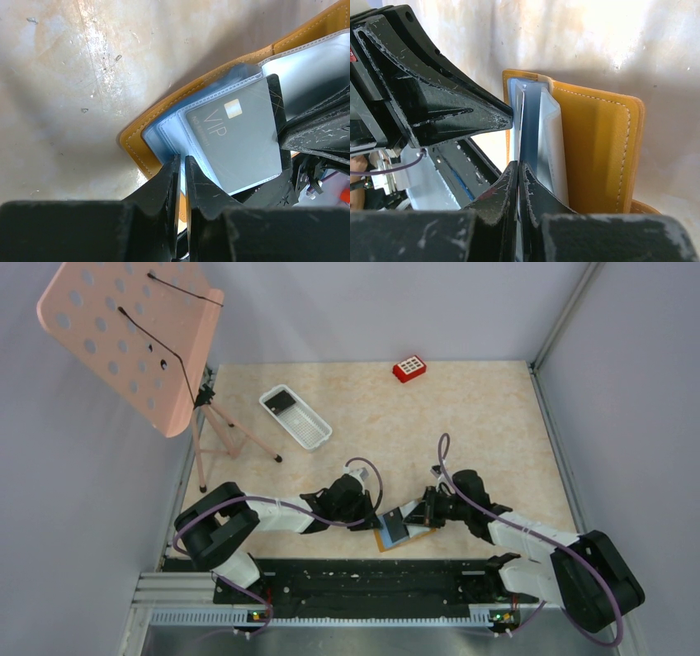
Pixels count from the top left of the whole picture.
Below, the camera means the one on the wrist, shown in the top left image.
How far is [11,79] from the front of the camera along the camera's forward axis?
87mm

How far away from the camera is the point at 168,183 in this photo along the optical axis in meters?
0.096

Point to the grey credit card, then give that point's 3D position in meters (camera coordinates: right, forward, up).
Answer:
(240,142), at (0.041, 0.148, -0.007)

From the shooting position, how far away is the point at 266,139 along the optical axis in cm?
14.9

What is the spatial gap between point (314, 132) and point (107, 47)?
0.407ft

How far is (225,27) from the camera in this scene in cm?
14.5

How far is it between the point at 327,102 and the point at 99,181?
0.461 ft

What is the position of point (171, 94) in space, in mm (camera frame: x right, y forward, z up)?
(-2, 133, 20)

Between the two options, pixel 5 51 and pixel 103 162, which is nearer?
pixel 5 51

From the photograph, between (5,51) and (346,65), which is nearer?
(5,51)

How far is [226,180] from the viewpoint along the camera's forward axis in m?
0.163

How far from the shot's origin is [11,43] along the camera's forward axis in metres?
0.083

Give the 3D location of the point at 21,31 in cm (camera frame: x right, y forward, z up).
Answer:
(-5.4, 8.4, 3.5)

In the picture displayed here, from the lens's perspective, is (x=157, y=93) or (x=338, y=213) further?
(x=157, y=93)

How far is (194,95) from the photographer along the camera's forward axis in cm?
13.4

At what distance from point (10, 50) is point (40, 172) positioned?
5.1 cm

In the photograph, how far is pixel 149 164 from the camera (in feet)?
0.461

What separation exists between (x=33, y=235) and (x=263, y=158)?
0.489 ft
